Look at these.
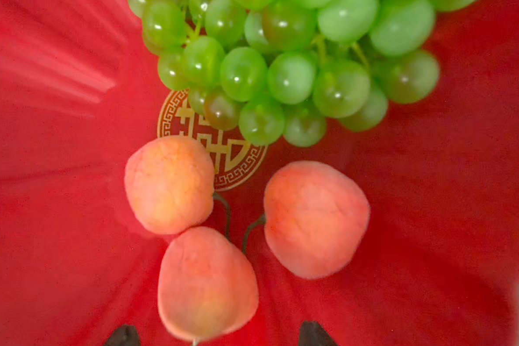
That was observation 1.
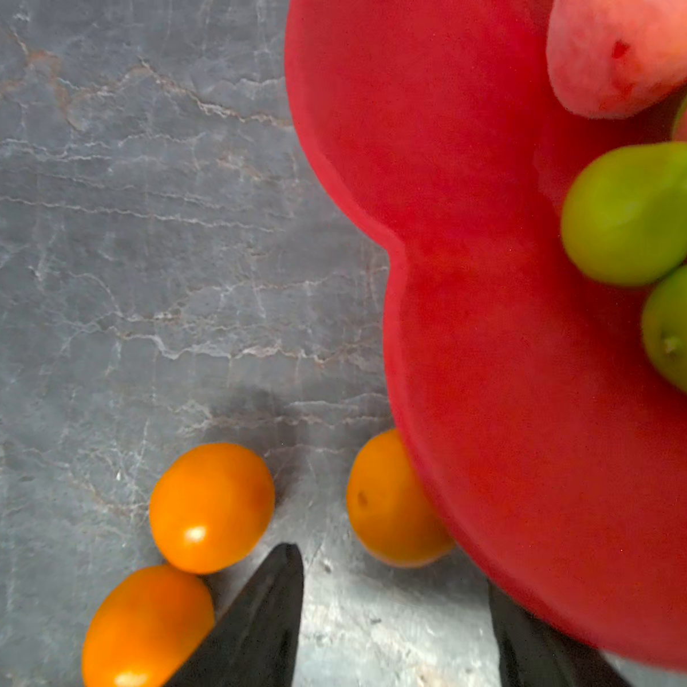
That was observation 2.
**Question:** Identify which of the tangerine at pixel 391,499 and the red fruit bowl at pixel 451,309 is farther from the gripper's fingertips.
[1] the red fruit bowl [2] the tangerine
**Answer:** [1]

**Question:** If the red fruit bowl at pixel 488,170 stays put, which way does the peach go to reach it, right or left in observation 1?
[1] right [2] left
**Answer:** [1]

